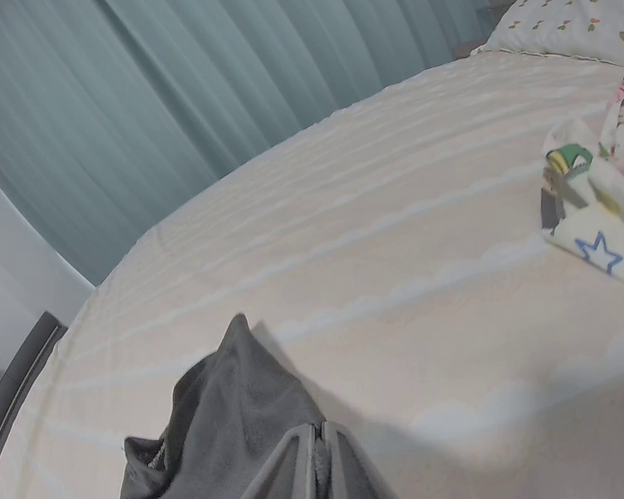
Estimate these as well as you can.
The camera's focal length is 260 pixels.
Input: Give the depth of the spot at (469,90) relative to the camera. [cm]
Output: About 40.0 centimeters.
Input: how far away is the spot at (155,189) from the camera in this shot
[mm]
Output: Approximately 1390 millimeters.
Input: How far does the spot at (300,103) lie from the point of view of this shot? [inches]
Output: The depth is 44.5 inches.
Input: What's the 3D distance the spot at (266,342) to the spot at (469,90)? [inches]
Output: It's about 20.9 inches.
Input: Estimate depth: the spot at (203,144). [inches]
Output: Around 49.1 inches.
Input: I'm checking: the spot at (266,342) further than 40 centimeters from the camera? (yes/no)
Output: No
